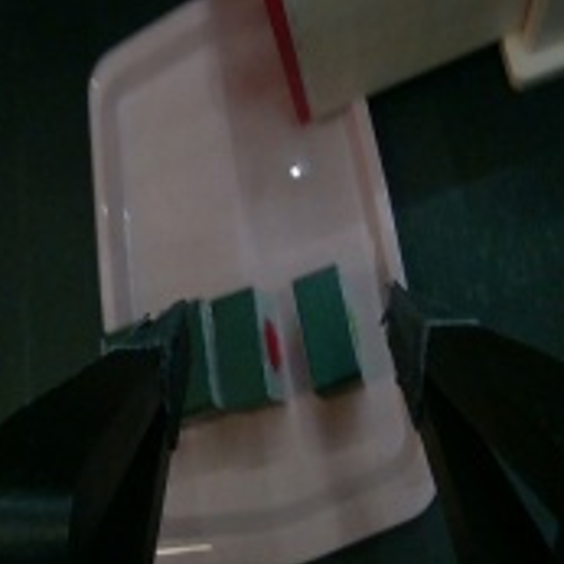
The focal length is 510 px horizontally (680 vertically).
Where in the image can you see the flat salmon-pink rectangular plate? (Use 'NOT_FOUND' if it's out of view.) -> (207, 171)
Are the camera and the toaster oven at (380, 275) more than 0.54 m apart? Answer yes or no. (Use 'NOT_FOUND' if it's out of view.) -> NOT_FOUND
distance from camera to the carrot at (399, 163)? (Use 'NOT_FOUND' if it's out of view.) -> NOT_FOUND
